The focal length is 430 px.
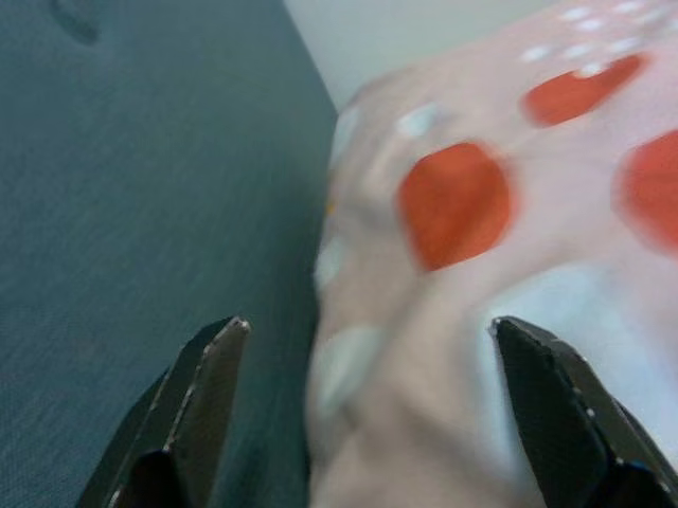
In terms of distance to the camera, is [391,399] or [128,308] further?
[128,308]

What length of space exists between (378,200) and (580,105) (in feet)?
0.294

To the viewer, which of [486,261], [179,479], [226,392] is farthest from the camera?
[486,261]

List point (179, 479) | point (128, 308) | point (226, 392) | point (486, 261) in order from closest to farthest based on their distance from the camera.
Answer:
1. point (179, 479)
2. point (226, 392)
3. point (486, 261)
4. point (128, 308)

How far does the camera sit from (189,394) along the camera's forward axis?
0.254 ft

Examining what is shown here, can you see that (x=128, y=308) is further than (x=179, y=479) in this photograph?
Yes

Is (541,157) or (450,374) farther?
(541,157)

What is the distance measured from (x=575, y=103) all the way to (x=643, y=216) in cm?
6.5

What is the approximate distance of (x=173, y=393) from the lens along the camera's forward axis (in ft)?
0.254

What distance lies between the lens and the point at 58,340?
0.489 feet

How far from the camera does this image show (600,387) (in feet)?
0.256

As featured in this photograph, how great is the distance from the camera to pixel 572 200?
0.438 feet

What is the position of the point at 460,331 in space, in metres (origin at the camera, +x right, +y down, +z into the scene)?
(0.033, 0.022, 0.117)

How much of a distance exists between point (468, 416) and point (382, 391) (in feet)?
0.094

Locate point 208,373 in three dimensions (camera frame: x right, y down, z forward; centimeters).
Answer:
(-2.6, 2.4, 8.5)

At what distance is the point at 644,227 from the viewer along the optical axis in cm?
12.1

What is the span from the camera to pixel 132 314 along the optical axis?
0.585 feet

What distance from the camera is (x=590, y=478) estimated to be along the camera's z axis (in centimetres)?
7.2

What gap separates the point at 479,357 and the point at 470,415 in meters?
0.015

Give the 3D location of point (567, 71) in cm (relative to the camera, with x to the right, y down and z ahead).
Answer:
(10.5, -8.3, 19.8)

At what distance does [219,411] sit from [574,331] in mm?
84

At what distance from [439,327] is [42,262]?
140mm

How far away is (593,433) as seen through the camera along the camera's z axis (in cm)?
7.2
